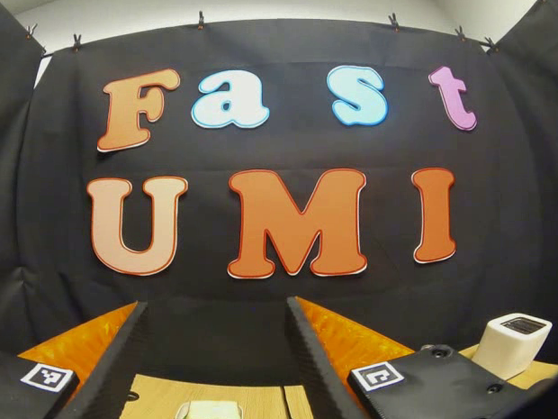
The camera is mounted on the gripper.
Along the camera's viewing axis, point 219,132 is 29.0 in out.
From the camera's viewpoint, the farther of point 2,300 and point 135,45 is point 135,45.
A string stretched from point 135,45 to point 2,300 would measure 42.7 in.
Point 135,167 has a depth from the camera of 28.3 in.
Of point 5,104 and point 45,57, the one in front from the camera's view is point 5,104.
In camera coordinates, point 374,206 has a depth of 28.6 in.
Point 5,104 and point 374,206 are 47.9 in apart.
